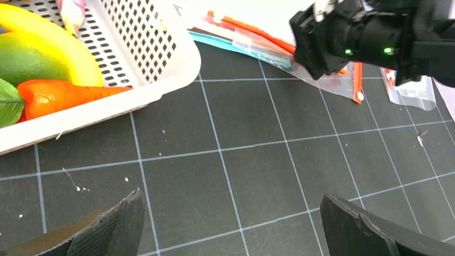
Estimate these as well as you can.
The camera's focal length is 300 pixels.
With image rows numbered from the top starting at zero, is the row number of the orange carrot at (48, 96) larger than that of the banana at (12, 18)?

Yes

From which side should air be blown at the banana at (12, 18) to move it toward the photo's middle, right or left?

Left

Which way should the camera turn, right or left, for the white slotted basket at (139, 41) to still be visible after whatever is at the centre of the current view has left the frame?

Left

Suppose you tipped the photo onto its side so its top edge faced right. Which of the green-yellow round fruit at (25, 58) or the banana at (12, 18) would sit nearer the right edge?

The banana

